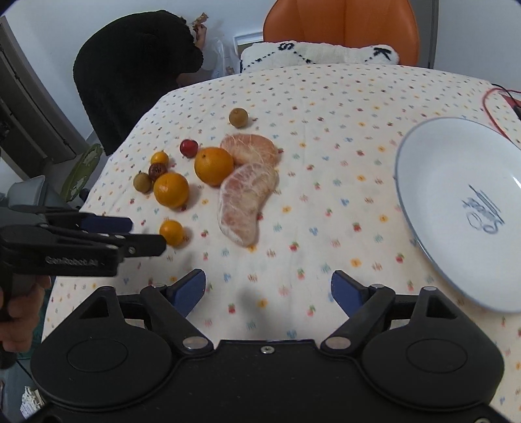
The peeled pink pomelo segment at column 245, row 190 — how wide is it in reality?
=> 4 cm.
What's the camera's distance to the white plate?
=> 19 cm.
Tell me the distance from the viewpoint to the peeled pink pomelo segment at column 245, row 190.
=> 23 cm.
